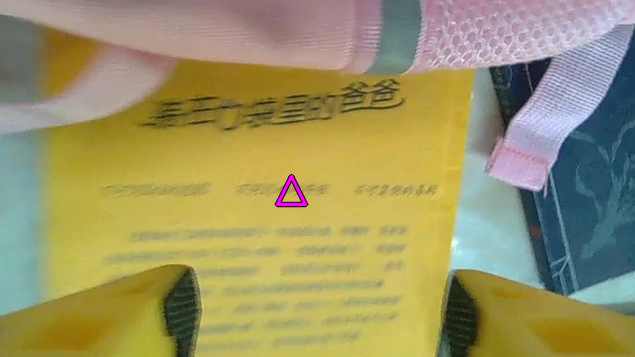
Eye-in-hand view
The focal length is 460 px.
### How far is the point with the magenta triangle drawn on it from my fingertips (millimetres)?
Approximately 66 millimetres.

